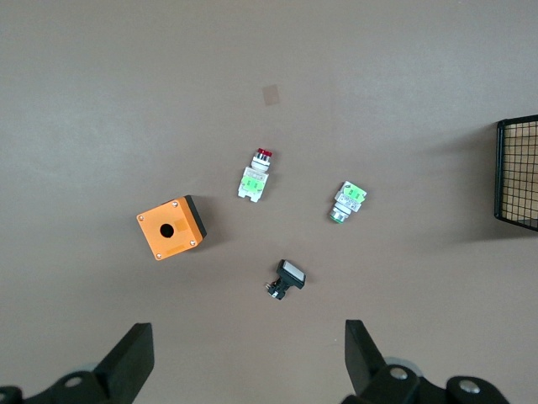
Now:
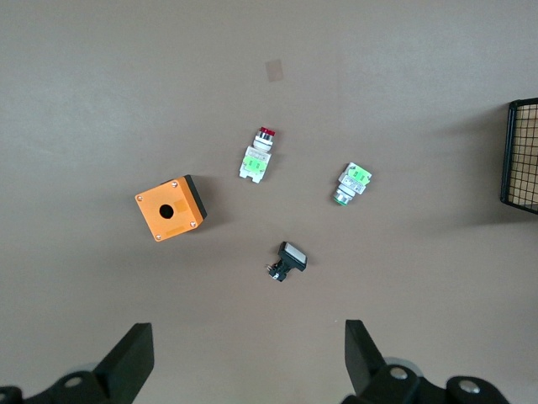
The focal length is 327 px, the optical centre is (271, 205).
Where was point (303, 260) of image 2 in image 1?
[302, 278]
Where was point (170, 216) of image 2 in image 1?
[170, 235]
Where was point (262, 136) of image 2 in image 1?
[260, 157]
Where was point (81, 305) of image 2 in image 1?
[81, 325]
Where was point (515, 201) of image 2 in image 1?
[509, 217]
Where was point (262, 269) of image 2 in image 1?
[261, 287]
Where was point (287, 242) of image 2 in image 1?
[285, 260]
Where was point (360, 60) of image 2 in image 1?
[352, 84]
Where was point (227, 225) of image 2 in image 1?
[226, 243]
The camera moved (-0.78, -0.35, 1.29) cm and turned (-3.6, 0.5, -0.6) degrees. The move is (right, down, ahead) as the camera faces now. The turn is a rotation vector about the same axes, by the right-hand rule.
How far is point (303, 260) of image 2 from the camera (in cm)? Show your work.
In image 1: (302, 278)
Lens distortion: small
With the camera's turn undone = (302, 278) rotated by (3.6, -0.5, 0.6) degrees = (298, 257)
Parallax in x = 298 − 303 = -5 px, too small to triangulate
Estimated depth ≈ 52.9 cm
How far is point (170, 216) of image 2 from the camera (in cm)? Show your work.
In image 1: (170, 235)
Lens distortion: small
With the camera's turn undone = (170, 235) rotated by (3.6, -0.5, 0.6) degrees = (167, 213)
Parallax in x = 167 − 170 = -3 px, too small to triangulate
Estimated depth ≈ 48.5 cm
